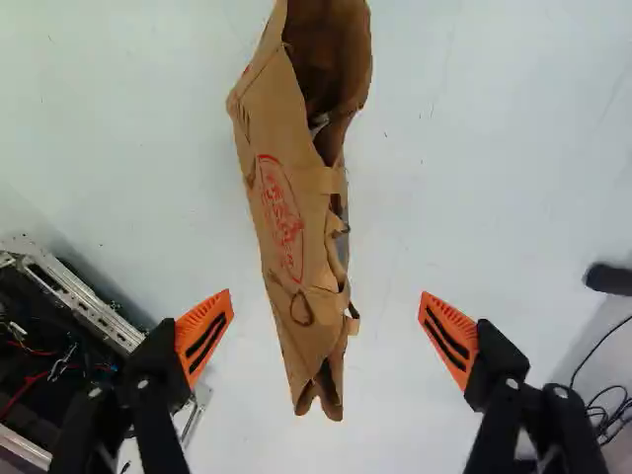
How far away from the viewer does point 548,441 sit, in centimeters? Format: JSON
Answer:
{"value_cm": 9.4}
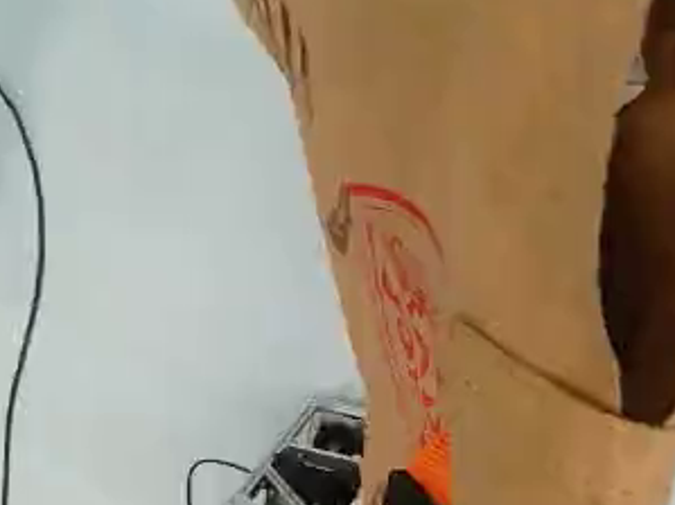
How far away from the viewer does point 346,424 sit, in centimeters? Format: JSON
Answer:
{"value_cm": 109.8}
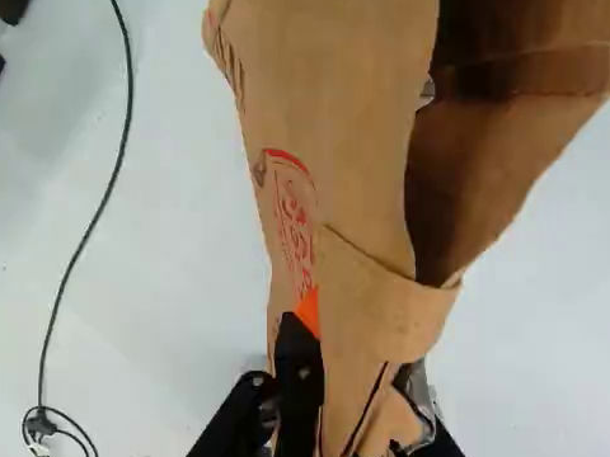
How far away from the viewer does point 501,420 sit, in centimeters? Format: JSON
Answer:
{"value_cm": 84.2}
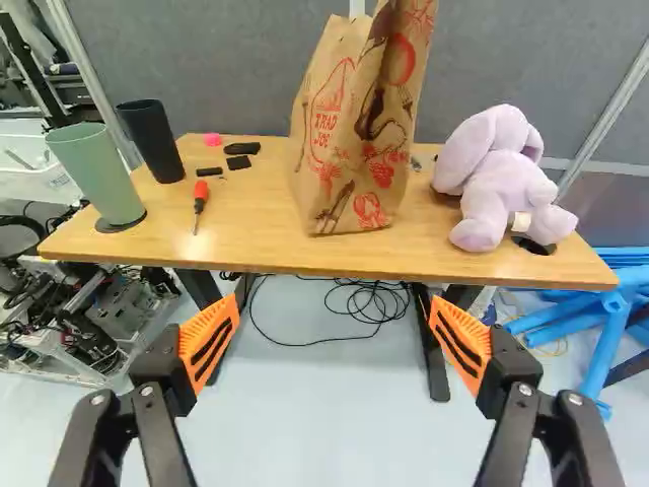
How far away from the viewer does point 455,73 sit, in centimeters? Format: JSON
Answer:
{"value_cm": 75.2}
